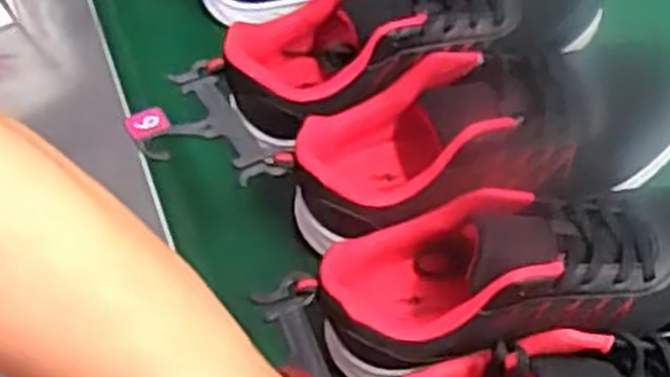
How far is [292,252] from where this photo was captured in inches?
23.05

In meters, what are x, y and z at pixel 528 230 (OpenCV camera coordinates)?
(0.105, 0.023, 0.474)

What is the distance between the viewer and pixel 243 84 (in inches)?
22.60

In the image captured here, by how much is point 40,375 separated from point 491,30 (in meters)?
0.369

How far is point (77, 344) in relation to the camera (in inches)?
12.12

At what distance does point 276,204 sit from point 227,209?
3.1cm

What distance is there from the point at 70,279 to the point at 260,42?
13.12 inches

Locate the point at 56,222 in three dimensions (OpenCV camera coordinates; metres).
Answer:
(-0.091, 0.012, 0.309)

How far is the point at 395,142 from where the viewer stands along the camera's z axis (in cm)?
58.6

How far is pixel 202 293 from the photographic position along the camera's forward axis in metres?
0.337

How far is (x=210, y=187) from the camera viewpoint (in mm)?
569

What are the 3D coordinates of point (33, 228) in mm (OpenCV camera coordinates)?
(-97, 13, 304)

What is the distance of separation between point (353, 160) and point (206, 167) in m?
0.096

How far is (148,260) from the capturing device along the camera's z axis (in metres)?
0.326

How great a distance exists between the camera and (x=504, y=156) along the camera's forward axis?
1.725ft

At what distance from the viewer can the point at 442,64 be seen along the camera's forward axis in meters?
0.540
